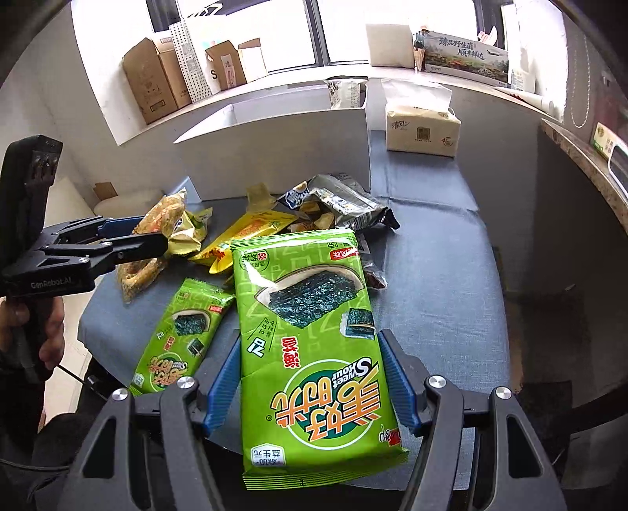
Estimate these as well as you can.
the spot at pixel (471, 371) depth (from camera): 15.2 centimeters.
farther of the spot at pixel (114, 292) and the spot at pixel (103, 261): The spot at pixel (114, 292).
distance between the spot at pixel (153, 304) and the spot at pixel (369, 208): 27.4 centimeters.
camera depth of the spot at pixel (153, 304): 25.5 centimeters.
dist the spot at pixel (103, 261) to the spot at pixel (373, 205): 23.1 centimeters.
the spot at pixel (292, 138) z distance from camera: 26.8 centimeters.
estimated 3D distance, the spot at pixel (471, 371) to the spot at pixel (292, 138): 31.3 centimeters.
